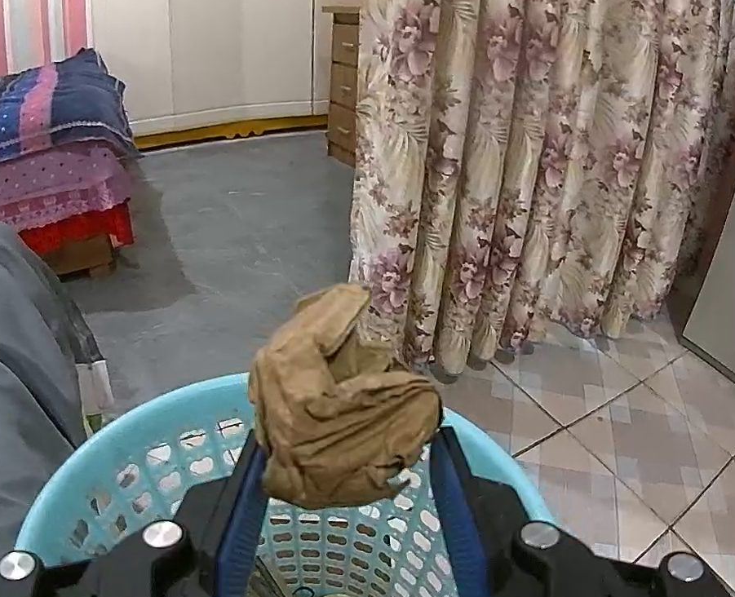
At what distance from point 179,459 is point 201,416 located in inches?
1.21

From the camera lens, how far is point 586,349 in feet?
3.843

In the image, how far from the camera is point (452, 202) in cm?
80.4

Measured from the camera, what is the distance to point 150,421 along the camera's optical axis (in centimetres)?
25.3

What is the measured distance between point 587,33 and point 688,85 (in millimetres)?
302

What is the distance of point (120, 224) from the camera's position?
121.8 cm

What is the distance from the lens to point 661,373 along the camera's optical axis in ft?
3.629

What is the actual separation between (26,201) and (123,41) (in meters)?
1.488

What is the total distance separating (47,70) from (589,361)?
2.330 metres

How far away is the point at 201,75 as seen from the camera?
2.357 meters

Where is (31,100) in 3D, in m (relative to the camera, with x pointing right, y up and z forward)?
(-0.877, 0.529, 1.033)

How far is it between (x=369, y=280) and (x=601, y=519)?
0.589 meters

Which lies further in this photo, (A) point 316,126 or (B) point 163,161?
(A) point 316,126

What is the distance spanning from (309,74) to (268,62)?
257 millimetres

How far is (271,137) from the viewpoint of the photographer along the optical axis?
2628 mm

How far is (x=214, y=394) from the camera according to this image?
274mm

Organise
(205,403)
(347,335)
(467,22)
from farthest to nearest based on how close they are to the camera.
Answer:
(467,22), (205,403), (347,335)

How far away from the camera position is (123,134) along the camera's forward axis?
1123mm

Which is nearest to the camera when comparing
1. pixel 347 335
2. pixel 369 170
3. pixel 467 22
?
pixel 347 335

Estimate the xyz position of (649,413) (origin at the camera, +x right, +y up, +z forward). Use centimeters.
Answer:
(63.6, -25.4, 98.2)

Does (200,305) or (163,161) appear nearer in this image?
(200,305)

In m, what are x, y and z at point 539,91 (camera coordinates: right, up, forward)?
(0.282, 0.336, 0.737)

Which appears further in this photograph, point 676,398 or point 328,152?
point 328,152
